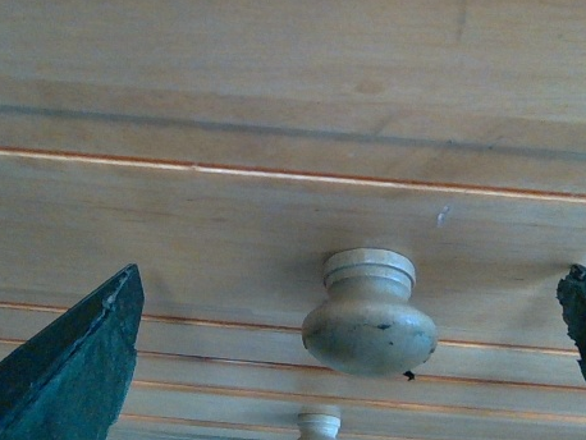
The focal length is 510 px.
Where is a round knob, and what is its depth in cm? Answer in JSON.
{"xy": [369, 311], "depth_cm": 8.7}
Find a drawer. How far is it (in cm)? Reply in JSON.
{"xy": [213, 206], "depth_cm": 8.7}
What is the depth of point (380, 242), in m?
0.09
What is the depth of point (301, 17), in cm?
5.8
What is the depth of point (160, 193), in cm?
8.5
